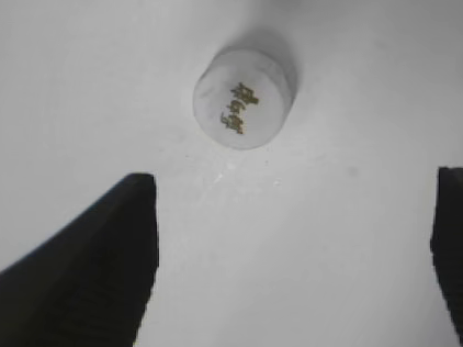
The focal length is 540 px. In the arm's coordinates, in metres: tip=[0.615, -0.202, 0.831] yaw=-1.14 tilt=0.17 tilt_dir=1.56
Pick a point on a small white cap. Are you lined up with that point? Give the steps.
Small white cap: pixel (241, 100)
Going straight down, the gripper lands at: (320, 113)
Offset right in the image ~ -0.023 m
Offset up in the image ~ 0.008 m
Image right, in the arm's axes = (cos(yaw), sin(yaw)) = (cos(-1.14), sin(-1.14)) = (0.418, -0.909)
Image up, in the arm's axes = (-sin(yaw), cos(yaw)) = (0.909, 0.418)
Move = offset right * image right + offset up * image up = -0.023 * (0.418, -0.909) + 0.008 * (0.909, 0.418) = (-0.002, 0.024) m
New position = tip + move = (0.615, -0.202) + (-0.002, 0.024) = (0.613, -0.178) m
Length of the move = sqrt((-0.002)**2 + 0.024**2) = 0.024 m
Lined up (within 0.02 m)? 0.024 >= 0.02, so no
